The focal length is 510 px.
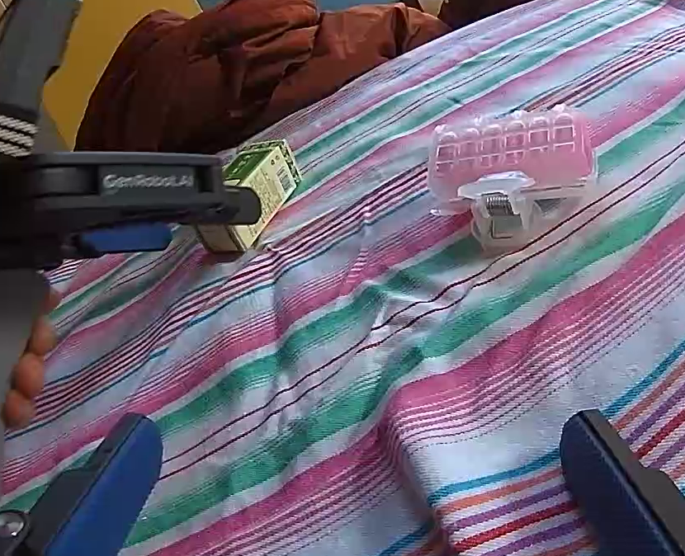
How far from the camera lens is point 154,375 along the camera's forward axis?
217 millimetres

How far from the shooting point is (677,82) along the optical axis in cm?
20.7

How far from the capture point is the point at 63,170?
0.139 m

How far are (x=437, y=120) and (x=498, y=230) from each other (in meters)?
0.133

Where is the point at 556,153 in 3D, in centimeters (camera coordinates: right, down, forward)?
(7.8, -4.5, 17.0)

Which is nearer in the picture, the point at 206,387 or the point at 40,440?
the point at 206,387

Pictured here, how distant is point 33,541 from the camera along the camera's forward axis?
65 mm

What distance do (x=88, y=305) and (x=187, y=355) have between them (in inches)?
5.64

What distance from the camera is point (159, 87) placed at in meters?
0.368

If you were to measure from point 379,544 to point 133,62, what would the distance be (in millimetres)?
482

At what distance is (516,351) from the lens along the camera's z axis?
0.453 ft

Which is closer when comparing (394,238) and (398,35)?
(394,238)

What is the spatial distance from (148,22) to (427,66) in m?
0.303

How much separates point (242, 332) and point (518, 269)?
4.55 inches

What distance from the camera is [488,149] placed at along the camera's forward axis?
0.187m

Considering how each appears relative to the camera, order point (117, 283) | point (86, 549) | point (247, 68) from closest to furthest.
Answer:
point (86, 549) < point (117, 283) < point (247, 68)

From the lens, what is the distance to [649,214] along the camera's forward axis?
0.501 ft

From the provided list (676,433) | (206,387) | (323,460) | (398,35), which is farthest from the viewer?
(398,35)

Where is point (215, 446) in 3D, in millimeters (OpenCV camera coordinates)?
(-44, 59, 167)

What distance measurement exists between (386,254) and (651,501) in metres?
0.151

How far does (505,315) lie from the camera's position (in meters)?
0.150

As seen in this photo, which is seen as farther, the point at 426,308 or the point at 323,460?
the point at 426,308

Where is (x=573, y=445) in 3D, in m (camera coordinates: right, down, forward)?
(0.051, 0.037, 0.100)
